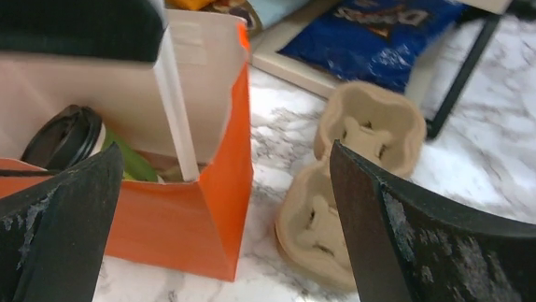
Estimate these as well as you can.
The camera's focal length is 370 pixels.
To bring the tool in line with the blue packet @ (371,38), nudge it right.
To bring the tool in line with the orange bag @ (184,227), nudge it left.
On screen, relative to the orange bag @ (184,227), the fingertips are higher.
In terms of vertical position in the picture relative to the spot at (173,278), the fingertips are further up.
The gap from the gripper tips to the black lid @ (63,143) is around 7.8 in.
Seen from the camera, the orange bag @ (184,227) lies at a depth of 9.2 in.
